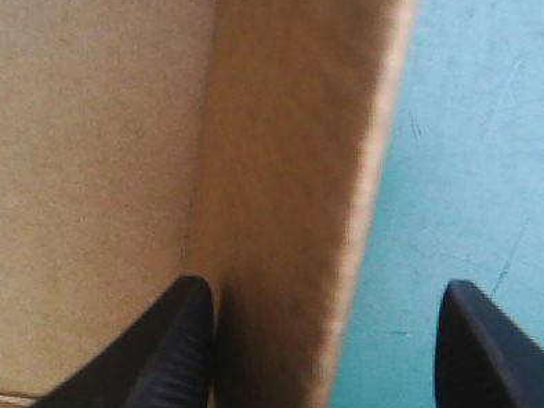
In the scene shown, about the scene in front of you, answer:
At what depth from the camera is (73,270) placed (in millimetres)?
210

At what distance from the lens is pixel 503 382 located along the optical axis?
3.40 inches

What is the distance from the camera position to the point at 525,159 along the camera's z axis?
0.670ft

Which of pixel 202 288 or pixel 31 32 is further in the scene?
pixel 31 32

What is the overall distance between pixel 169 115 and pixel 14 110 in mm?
43

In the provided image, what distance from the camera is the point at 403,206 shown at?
207 mm

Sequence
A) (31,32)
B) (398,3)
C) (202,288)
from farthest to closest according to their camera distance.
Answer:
(31,32) > (202,288) > (398,3)

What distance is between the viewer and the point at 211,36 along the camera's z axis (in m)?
0.196

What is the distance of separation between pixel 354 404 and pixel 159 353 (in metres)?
0.140

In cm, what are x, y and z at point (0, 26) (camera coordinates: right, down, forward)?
(-7.6, -5.0, 19.6)

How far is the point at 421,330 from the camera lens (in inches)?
8.48

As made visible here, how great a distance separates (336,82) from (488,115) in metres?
0.126

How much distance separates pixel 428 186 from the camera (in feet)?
0.676

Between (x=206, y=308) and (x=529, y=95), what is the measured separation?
0.437 feet

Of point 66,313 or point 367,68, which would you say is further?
point 66,313

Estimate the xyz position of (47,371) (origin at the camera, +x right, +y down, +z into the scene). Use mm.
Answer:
(-67, 50, 216)

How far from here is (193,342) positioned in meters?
0.106

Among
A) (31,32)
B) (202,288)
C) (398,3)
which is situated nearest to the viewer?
(398,3)

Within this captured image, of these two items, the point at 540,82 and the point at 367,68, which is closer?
the point at 367,68

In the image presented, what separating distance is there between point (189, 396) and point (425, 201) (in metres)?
0.121

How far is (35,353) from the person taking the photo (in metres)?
0.215

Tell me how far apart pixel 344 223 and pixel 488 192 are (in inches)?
5.18

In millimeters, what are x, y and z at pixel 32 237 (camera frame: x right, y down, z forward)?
(-70, 10, 208)
